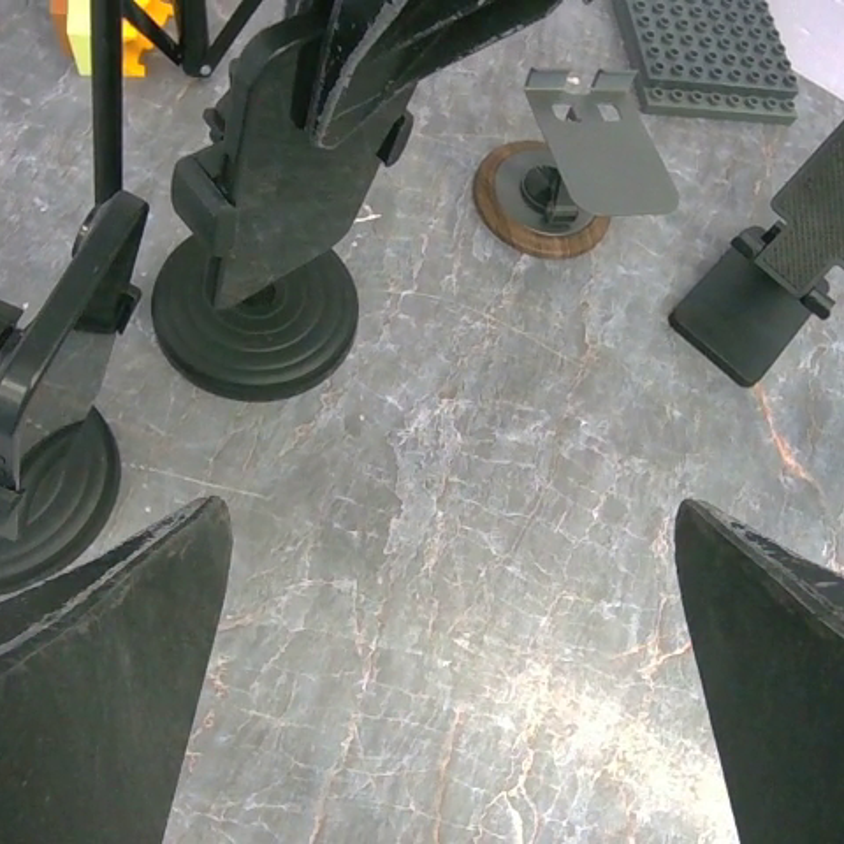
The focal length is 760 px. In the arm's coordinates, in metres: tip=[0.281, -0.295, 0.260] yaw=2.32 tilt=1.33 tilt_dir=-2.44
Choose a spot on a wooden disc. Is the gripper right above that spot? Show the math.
Wooden disc: at (554, 247)
Going straight down, the gripper lands at: (372, 679)
Error right in the image ≈ 0.104 m
Error up in the image ≈ 0.264 m
Image right, in the arm's axes = (cos(yaw), sin(yaw)) = (cos(2.32), sin(2.32)) = (-0.681, 0.732)
Image up, in the arm's axes = (-sin(yaw), cos(yaw)) = (-0.732, -0.681)
Move = error right · image right + error up · image up = 0.104 · (-0.681, 0.732) + 0.264 · (-0.732, -0.681) = (-0.264, -0.104) m
Target = tip + move = (0.281, -0.295) + (-0.264, -0.104) = (0.017, -0.399) m
Distance to move = √((-0.264)² + (-0.104)²) = 0.284 m
Lined up (within 0.02 m)? 0.284 ≥ 0.02, so no
